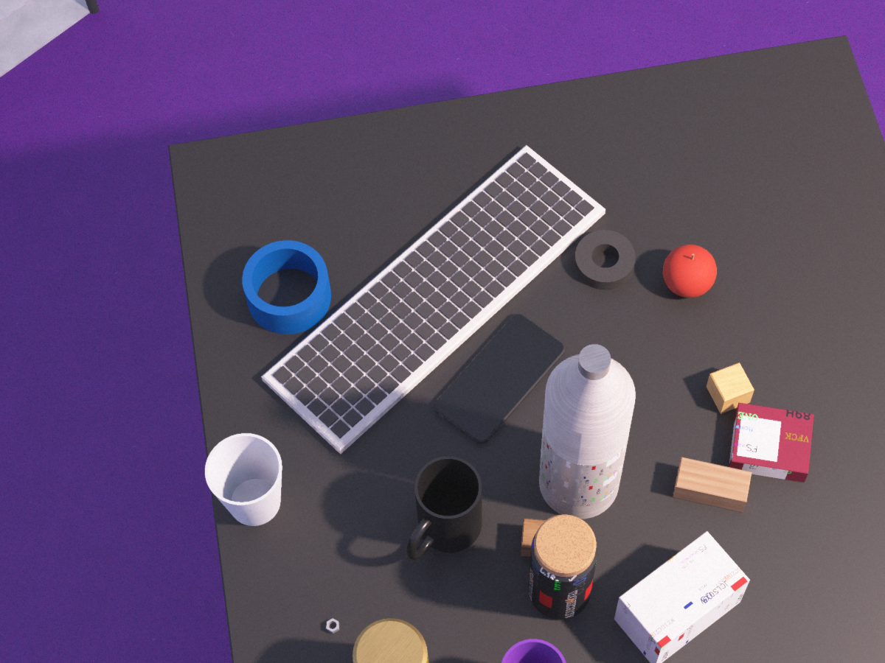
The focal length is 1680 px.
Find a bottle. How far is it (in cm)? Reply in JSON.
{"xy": [585, 432], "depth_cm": 162.2}
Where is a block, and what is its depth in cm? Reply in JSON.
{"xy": [712, 484], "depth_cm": 181.0}
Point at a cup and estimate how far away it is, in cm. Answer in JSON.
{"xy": [246, 477], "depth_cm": 185.2}
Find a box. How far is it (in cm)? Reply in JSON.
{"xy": [681, 599], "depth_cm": 170.8}
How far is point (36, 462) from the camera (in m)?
2.823
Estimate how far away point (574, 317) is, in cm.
194.2
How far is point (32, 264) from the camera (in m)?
2.996
